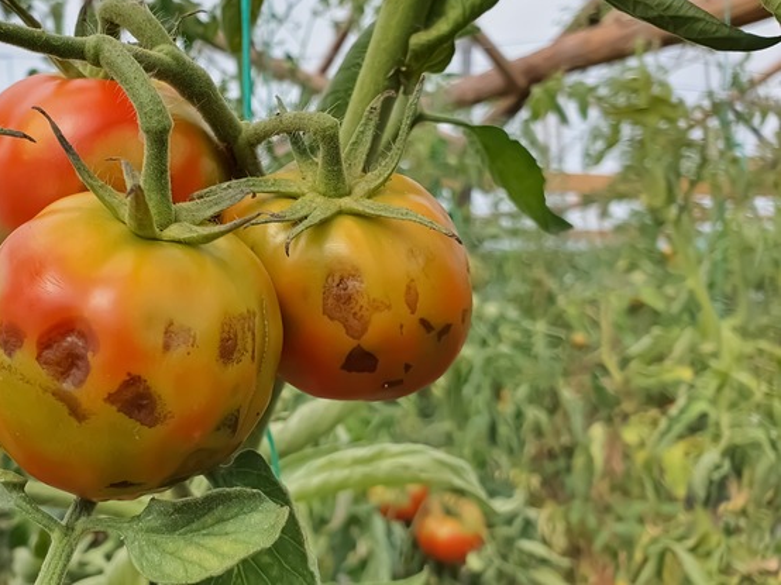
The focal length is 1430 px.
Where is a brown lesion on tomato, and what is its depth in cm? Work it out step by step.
Position in the image: (350, 302)
Opposite edges: (333, 272), (367, 331)
Span in the image = sqrt((367 - 333)^2 + (331 - 272)^2) = 68 px
True span: about 1.6 cm
Depth = focal length * true span / span in the image = 1430 * 1.6 / 68 = 33.6 cm
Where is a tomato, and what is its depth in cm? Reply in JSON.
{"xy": [120, 351], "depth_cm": 30.2}
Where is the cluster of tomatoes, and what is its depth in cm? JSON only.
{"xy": [176, 312], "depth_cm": 30.4}
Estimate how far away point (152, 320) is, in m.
0.303
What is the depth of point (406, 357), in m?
0.349
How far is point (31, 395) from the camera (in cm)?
30.6
